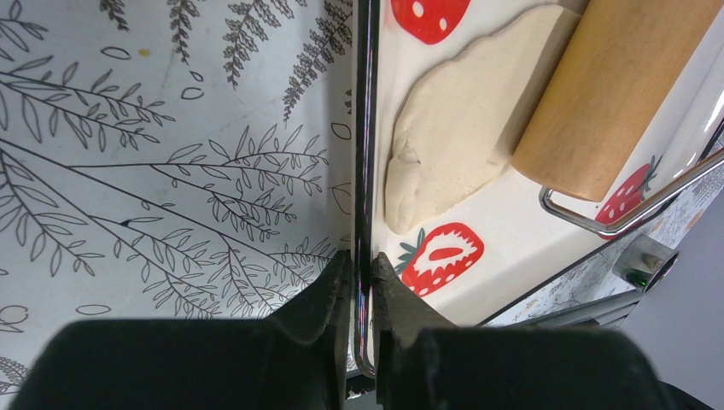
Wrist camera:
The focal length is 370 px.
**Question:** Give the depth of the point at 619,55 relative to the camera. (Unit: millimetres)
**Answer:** Roughly 133 millimetres.

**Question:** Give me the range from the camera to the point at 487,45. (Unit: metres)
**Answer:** Roughly 0.13 metres.

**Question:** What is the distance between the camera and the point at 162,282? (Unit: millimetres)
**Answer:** Roughly 112 millimetres.

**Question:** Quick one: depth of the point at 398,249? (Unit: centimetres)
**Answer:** Roughly 17 centimetres.

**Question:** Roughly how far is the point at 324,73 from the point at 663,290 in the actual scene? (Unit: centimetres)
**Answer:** Roughly 74 centimetres.

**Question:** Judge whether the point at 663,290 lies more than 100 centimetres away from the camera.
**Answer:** No.

